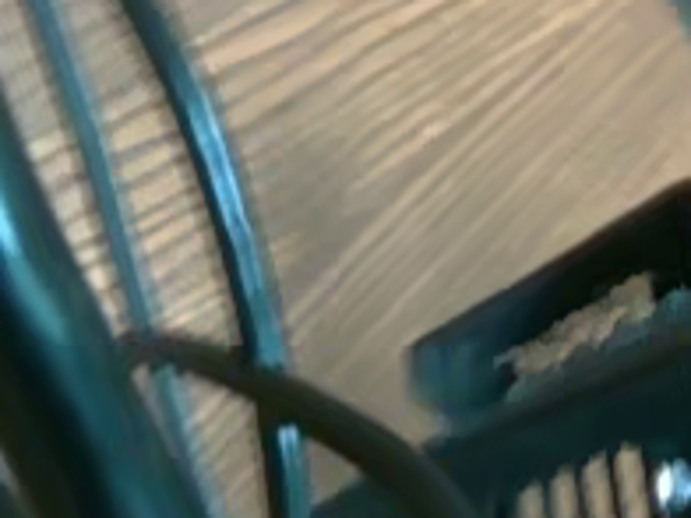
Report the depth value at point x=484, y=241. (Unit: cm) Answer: 41.4 centimeters.
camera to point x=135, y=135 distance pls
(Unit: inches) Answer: 14.1 inches.
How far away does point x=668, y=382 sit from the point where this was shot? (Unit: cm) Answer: 13.7 centimeters.
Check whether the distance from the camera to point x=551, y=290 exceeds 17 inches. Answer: No.
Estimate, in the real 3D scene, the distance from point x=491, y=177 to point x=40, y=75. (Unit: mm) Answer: 160 millimeters.
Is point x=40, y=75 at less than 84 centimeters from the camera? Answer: Yes.
